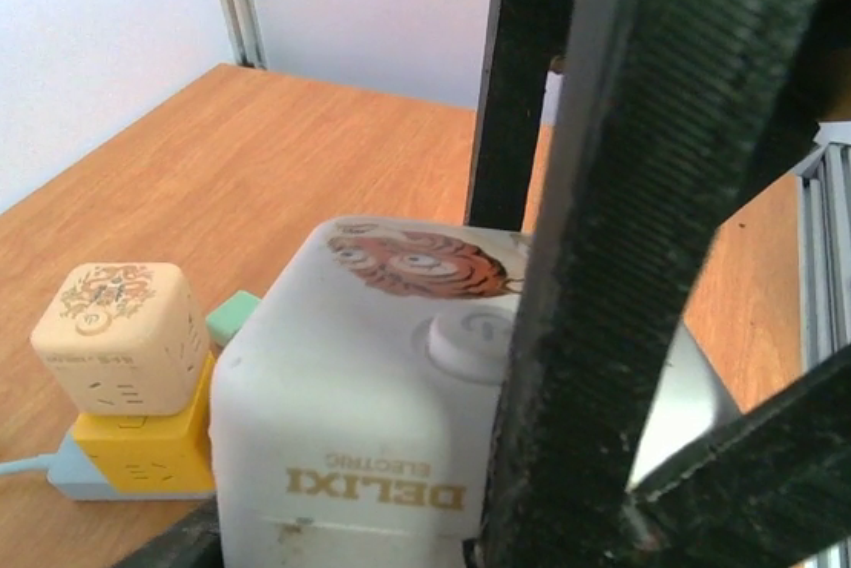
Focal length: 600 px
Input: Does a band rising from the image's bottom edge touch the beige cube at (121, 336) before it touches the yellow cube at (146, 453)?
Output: no
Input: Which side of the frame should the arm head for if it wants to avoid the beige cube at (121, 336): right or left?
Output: right
